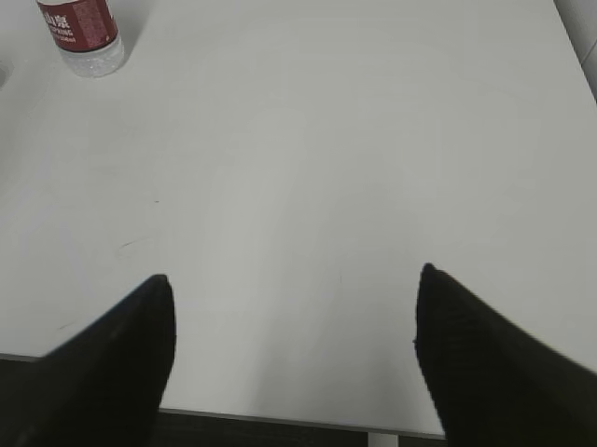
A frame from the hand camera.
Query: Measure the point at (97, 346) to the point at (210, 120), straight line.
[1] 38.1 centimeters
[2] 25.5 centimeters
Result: 1
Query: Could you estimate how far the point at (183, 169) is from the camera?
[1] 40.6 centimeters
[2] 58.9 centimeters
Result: 1
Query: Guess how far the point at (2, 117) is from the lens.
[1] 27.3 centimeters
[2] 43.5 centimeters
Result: 2
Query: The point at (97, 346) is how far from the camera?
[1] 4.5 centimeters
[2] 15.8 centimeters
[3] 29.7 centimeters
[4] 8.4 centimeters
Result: 4
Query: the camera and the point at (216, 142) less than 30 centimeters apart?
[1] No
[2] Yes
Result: 1
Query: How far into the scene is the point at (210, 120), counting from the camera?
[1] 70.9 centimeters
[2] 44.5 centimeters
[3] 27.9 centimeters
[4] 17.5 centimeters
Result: 2
